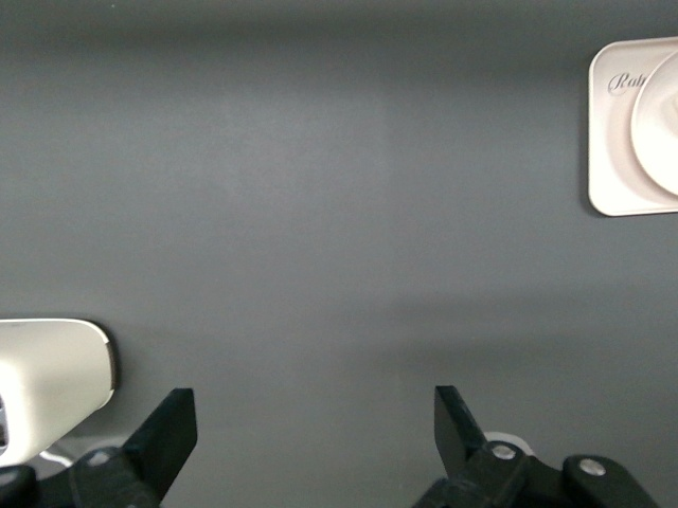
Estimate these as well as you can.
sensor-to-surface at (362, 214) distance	56.1 centimetres
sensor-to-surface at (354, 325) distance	57.9 centimetres
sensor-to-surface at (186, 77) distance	54.3 centimetres
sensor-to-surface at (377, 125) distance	54.7 centimetres
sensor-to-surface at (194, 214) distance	56.5 centimetres
